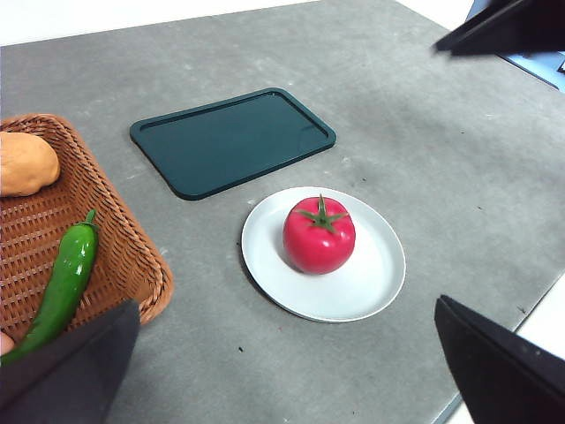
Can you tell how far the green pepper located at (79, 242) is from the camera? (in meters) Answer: ~0.369 meters
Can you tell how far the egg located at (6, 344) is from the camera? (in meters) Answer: ~0.300 meters
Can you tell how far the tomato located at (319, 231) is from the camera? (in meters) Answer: ~0.414 meters
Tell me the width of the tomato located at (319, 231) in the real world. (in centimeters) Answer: ~7.8 centimeters
